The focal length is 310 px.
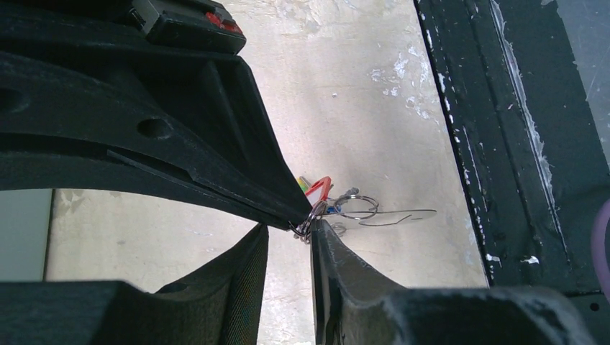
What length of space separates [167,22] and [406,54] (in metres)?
0.261

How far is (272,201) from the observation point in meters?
0.128

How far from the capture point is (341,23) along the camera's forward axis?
0.321 m

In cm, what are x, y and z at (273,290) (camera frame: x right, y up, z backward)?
(-3.7, -11.7, -31.1)

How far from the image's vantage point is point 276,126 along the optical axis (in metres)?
0.325

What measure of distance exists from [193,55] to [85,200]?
34.5 centimetres

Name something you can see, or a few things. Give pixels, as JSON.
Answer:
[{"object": "keyring", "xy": [355, 207]}, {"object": "keys", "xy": [320, 190]}]

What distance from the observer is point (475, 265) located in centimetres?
27.7

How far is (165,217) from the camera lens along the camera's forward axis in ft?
1.122

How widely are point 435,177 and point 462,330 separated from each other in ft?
0.914

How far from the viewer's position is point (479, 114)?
28.4 cm

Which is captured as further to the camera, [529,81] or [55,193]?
[55,193]

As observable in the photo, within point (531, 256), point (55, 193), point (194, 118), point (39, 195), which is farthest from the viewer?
point (55, 193)

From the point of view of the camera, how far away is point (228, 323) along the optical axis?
0.067 meters

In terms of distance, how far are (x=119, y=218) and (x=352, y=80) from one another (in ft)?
0.994

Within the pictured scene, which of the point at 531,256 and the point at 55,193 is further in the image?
the point at 55,193

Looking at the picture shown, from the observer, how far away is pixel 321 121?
1.037 feet

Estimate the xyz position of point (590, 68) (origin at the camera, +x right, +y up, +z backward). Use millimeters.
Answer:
(242, 92, -264)
